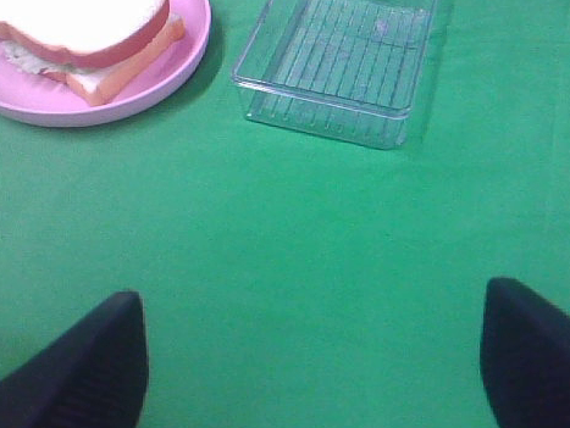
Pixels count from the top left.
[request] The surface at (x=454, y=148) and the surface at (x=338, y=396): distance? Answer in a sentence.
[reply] It comes to 20.5 cm.
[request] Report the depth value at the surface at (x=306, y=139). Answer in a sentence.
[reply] I'd estimate 45.9 cm.
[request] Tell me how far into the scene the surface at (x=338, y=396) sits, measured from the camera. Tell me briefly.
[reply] Approximately 35.4 cm.
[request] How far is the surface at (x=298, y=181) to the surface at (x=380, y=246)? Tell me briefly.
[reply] Roughly 7.7 cm in a straight line.
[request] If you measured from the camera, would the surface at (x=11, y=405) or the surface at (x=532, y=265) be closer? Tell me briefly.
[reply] The surface at (x=11, y=405).
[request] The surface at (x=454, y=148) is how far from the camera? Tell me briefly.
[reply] Close to 45.2 cm.
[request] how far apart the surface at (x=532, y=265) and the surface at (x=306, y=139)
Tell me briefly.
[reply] ~18.1 cm
